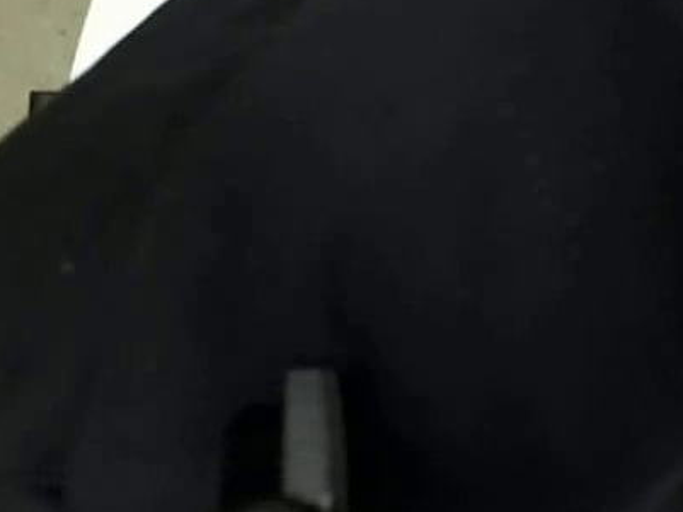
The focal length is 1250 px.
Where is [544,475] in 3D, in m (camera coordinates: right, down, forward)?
(0.024, 0.027, 0.150)

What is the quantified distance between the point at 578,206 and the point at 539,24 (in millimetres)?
23

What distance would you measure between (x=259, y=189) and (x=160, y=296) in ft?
0.06

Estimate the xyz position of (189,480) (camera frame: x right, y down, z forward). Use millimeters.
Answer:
(-20, 29, 162)

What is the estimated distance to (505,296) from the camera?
0.491 ft

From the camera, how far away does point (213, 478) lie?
0.16 meters

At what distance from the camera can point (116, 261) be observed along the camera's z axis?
17.0 centimetres

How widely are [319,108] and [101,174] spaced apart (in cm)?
3.7

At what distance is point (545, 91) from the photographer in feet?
0.49

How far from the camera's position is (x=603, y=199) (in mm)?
148

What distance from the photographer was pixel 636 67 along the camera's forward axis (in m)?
0.15

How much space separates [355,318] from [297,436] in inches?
0.75

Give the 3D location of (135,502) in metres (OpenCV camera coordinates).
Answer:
(-0.028, 0.033, 0.166)

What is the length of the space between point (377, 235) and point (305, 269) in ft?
0.03

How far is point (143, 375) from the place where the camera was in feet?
0.54

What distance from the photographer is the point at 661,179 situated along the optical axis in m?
0.15

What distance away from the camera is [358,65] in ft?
0.52

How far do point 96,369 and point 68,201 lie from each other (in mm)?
26
